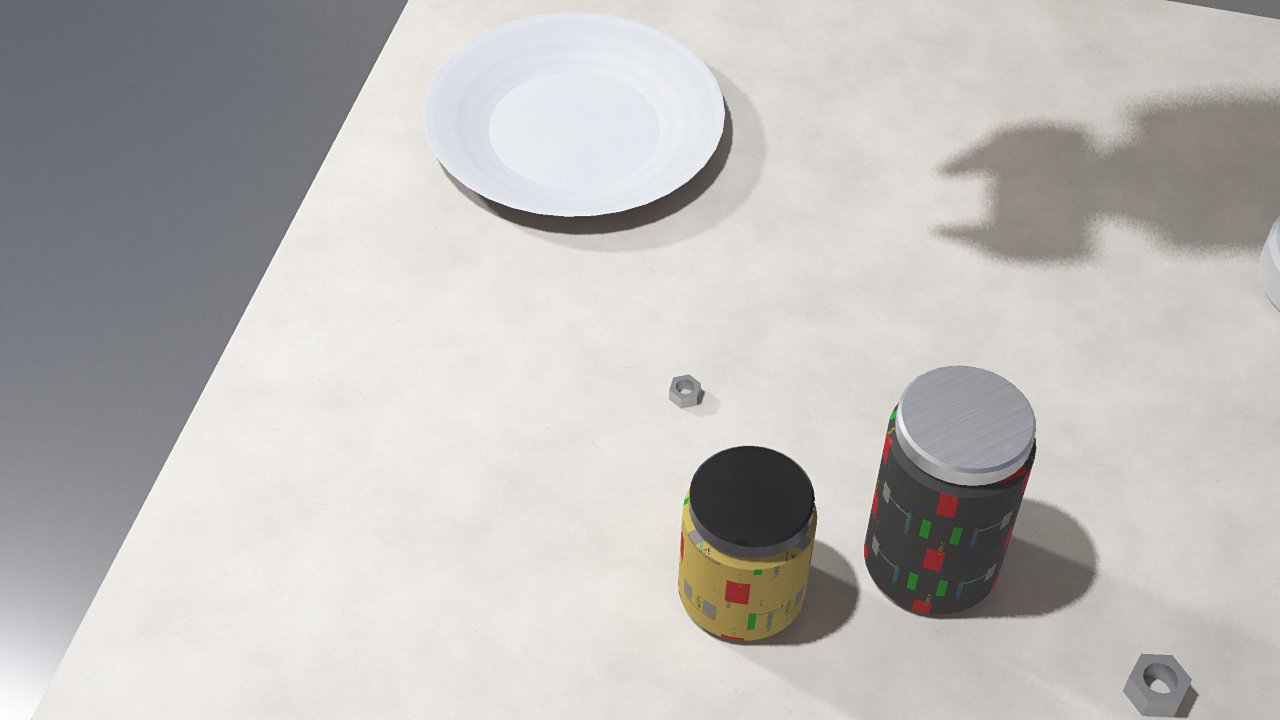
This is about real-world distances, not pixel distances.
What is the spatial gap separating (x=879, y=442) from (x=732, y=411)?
9.9 centimetres

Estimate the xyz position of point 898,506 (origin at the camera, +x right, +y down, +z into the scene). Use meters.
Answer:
(0.149, 0.085, 1.054)

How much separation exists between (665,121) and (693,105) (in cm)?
2.4

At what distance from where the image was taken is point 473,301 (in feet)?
4.183

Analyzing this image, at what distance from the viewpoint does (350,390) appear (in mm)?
1221

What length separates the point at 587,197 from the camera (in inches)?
52.37

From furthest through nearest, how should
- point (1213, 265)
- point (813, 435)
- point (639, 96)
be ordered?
point (639, 96) > point (1213, 265) > point (813, 435)

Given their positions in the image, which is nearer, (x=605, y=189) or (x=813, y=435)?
(x=813, y=435)

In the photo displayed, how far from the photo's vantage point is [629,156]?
1367 millimetres

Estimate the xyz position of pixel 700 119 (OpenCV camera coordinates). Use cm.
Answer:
(4.6, -18.1, 137.6)

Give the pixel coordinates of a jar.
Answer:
(949, 488)

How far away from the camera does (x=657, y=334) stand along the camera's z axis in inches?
49.56

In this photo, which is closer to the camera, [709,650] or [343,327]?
[709,650]

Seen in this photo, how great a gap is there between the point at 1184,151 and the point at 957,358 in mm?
287

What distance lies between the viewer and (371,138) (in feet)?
4.526

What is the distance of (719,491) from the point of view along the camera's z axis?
104.7 cm

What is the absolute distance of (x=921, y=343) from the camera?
1.258m

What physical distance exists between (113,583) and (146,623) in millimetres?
38
